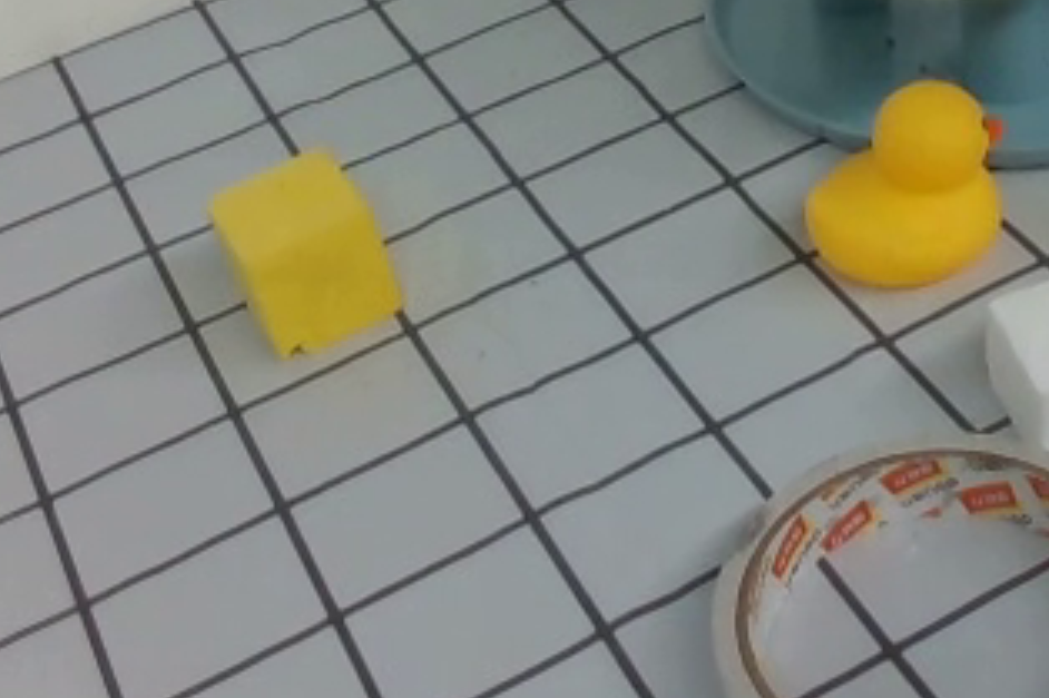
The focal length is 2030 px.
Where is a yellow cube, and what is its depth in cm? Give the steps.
Location: (298, 232)
Edge pixels: (271, 171), (345, 335)
Span in pixels = √((345 − 271)² + (335 − 171)²) = 180 px
Actual span ≈ 4.7 cm
Depth = focal length × actual span ÷ span in pixels = 2030 × 4.7 ÷ 180 = 53.0 cm
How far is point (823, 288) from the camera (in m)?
0.52
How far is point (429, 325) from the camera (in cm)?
52.9
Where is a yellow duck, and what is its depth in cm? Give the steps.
Location: (907, 215)
Edge pixels: (852, 280), (984, 116)
Span in pixels = √((984 − 852)² + (280 − 116)²) = 211 px
Actual span ≈ 5.3 cm
Depth = focal length × actual span ÷ span in pixels = 2030 × 5.3 ÷ 211 = 51.0 cm
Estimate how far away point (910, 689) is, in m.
0.41
